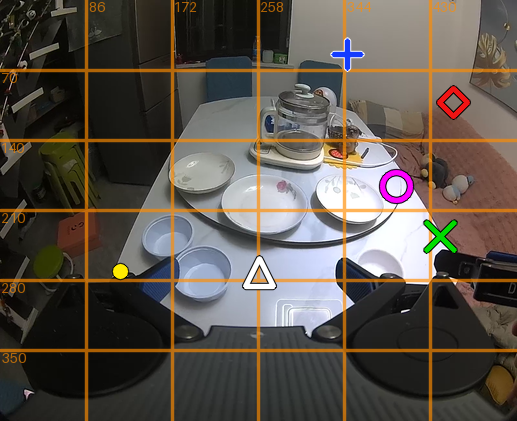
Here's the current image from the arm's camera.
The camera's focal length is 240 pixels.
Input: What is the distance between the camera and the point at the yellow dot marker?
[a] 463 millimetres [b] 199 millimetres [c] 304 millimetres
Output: a
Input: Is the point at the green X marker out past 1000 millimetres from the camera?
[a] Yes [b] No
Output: b
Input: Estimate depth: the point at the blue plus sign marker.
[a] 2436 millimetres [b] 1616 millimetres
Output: b
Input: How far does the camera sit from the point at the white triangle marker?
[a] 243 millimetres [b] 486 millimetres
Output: b
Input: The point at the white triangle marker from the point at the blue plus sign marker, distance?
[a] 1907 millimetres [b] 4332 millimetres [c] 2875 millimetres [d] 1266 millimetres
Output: a
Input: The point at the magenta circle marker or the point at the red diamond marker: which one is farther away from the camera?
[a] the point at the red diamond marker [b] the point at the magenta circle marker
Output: a
